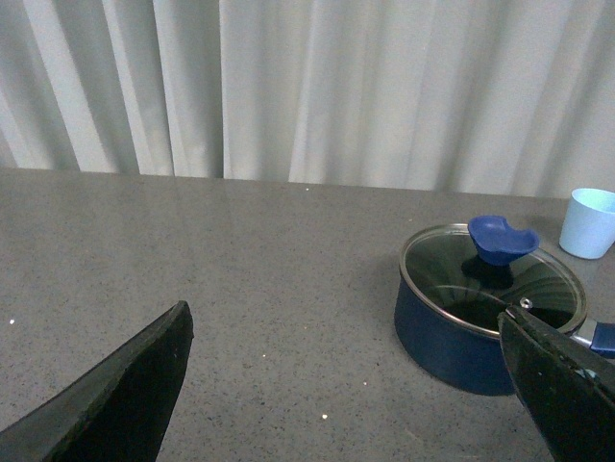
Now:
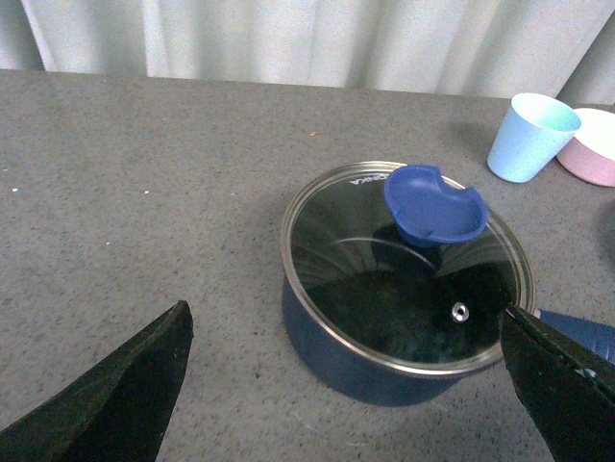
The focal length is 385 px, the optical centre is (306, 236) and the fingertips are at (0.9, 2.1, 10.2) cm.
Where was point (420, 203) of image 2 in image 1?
[492, 235]
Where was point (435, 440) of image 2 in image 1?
[521, 424]
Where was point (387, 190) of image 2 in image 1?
[469, 229]
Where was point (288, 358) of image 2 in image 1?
[400, 356]
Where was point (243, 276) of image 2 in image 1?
[364, 304]
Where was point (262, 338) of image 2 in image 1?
[380, 342]
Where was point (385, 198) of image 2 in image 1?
[469, 238]
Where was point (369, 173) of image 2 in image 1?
[457, 230]
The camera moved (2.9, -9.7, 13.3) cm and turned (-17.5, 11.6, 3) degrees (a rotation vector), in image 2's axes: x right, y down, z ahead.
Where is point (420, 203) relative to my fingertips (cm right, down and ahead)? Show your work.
Same point in image 1: (492, 235)
Lens distortion: small
Without the rotation = (492, 235) rotated by (17.5, -11.6, -3) degrees = (406, 110)
Parallax in y = 110 − 203 = -93 px
Pixels from centre = 110 − 236 = -126 px
Depth = (focal length × move down − pixels from centre × move ahead) ÷ parallax = (385 × (-9.7) − (-126) × 13.3) ÷ (-93) = (-3734.5 − (-1675.8)) ÷ (-93) = -2058.7 ÷ (-93) = 22.1 cm
Right of the camera = (x − centre x) × depth ÷ focal length = (420 − 306) × 22.1 ÷ 385 = 6.5 cm
Down from the camera = (y − centre y) × depth ÷ focal length = (203 − 236) × 22.1 ÷ 385 = -1.9 cm
From the fingertips = (right, down, depth) − fingertips = (6.5, -1.9, 22.1) − (0.9, 2.1, 10.2) = (5.6, -4.0, 11.9) cm
Would the fingertips close on that exact spot? no
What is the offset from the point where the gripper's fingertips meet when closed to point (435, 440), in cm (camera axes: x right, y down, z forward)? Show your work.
Same point in image 1: (521, 424)
Lens distortion: small
Without the rotation = (521, 424) rotated by (17.5, -11.6, -3) degrees = (420, 277)
Parallax in y = 277 − 440 = -163 px
Pixels from centre = 277 − 236 = 41 px
Depth = (focal length × move down − pixels from centre × move ahead) ÷ parallax = (385 × (-9.7) − 41 × 13.3) ÷ (-163) = (-3734.5 − 545.3) ÷ (-163) = -4279.8 ÷ (-163) = 26.3 cm
Right of the camera ≈ 8.9 cm
Down from the camera ≈ 14.1 cm
From the fingertips = (right, down, depth) − fingertips = (8.9, 14.1, 26.3) − (0.9, 2.1, 10.2) = (8.0, 12.0, 16.1) cm
Would the fingertips close on that exact spot? no
